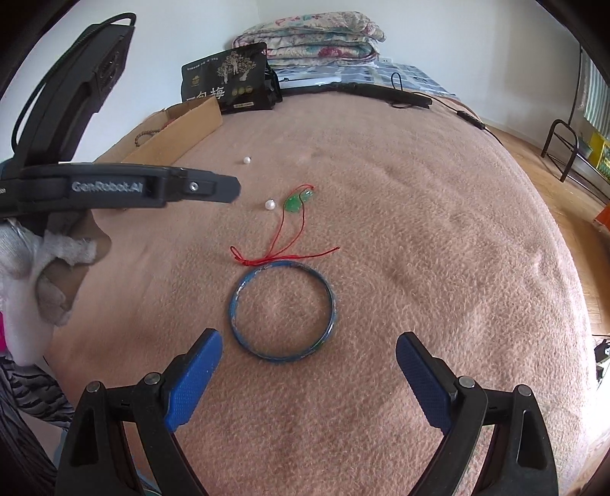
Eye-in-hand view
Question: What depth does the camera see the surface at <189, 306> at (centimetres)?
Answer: 15.6cm

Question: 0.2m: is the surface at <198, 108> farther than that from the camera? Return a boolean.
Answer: true

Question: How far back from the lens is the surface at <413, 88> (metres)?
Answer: 0.507m

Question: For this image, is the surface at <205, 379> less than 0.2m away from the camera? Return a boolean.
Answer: true

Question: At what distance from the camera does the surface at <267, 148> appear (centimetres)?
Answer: 27.4cm

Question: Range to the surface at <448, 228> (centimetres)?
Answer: 17.2cm

